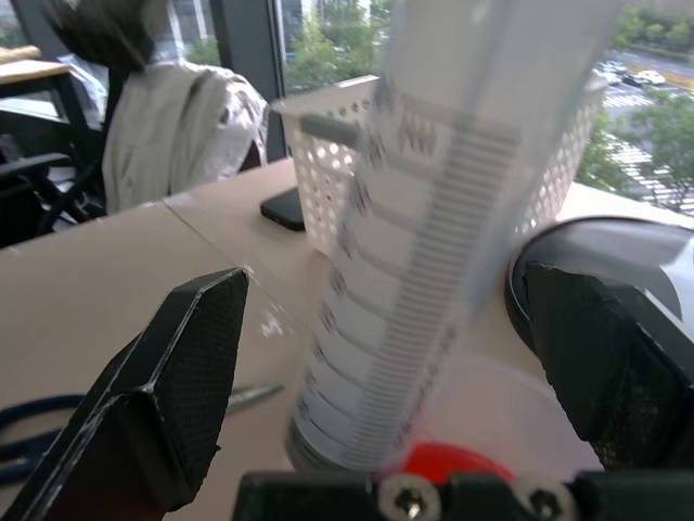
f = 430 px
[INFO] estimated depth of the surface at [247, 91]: 31.9in
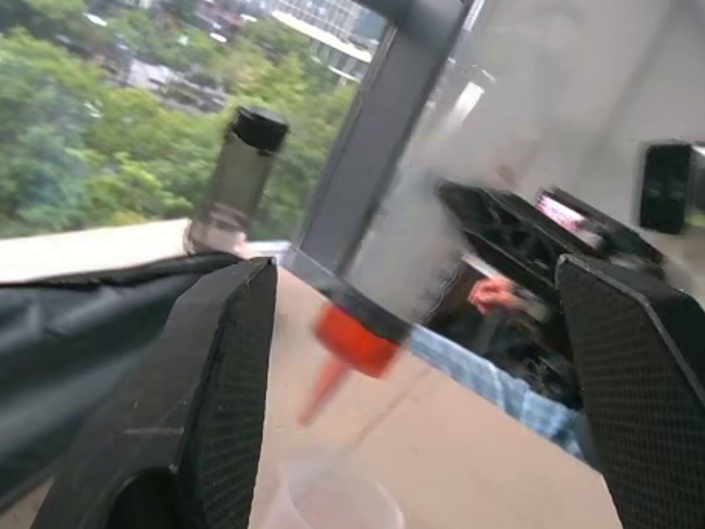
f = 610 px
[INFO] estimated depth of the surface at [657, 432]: 2.8in
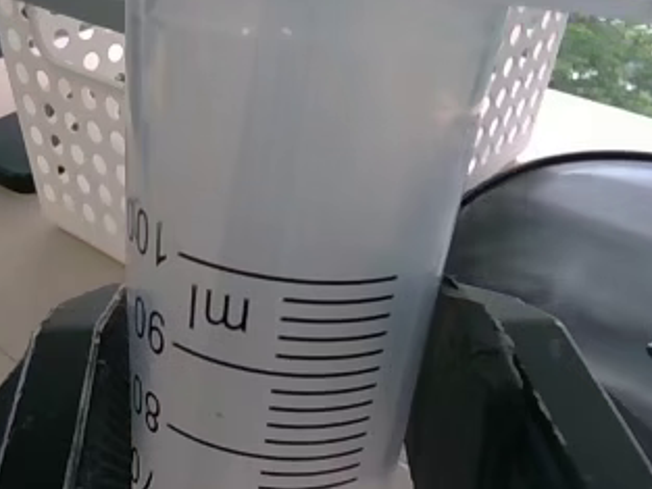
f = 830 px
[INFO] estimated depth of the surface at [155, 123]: 3.1in
